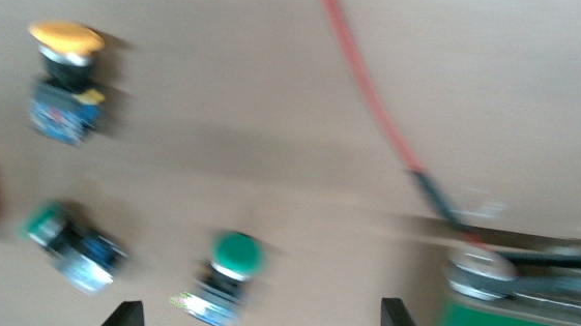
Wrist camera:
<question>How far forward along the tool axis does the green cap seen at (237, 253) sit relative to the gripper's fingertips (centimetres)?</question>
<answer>The green cap seen at (237, 253): 14.5 cm.</answer>
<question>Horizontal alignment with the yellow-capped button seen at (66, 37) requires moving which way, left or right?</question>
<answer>Left.</answer>
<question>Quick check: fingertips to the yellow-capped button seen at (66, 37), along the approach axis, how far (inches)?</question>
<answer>Still 4.3 in.</answer>
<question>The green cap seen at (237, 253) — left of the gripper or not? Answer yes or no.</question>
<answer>Yes</answer>
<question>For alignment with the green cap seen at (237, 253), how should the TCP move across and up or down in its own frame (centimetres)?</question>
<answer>You'd move 3.1 cm left and 2.5 cm down.</answer>
